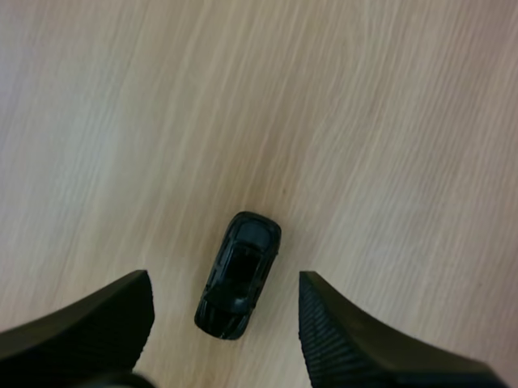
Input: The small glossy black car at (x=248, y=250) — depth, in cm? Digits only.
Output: 15.2
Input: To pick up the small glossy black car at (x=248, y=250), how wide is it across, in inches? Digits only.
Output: 1.0
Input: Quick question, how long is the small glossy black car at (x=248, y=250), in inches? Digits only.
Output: 2.6
